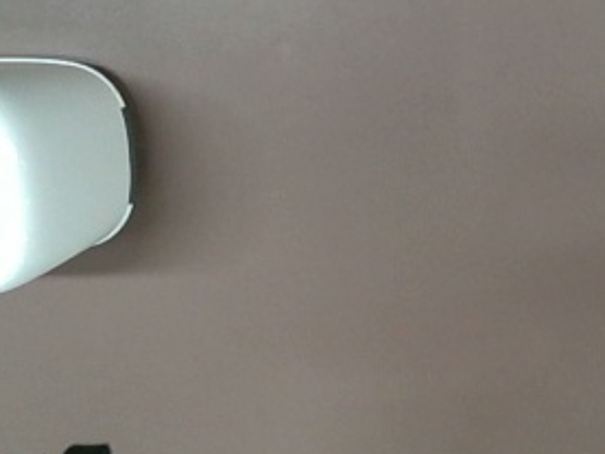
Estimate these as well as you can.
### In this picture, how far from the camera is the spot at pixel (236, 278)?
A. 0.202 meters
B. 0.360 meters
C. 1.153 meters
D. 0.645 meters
D. 0.645 meters

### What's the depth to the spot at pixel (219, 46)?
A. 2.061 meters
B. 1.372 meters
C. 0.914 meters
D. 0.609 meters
D. 0.609 meters

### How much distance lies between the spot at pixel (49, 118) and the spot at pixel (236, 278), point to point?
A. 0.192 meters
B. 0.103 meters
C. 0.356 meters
A. 0.192 meters

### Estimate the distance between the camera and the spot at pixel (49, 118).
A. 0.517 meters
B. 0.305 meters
A. 0.517 meters

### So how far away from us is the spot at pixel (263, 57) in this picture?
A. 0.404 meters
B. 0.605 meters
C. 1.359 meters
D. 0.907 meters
B. 0.605 meters

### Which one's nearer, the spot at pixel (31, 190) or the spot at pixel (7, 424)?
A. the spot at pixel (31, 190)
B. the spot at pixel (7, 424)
A. the spot at pixel (31, 190)

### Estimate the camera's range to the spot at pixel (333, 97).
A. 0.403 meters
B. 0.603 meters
B. 0.603 meters

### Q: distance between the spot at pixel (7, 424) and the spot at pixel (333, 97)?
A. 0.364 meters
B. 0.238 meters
A. 0.364 meters

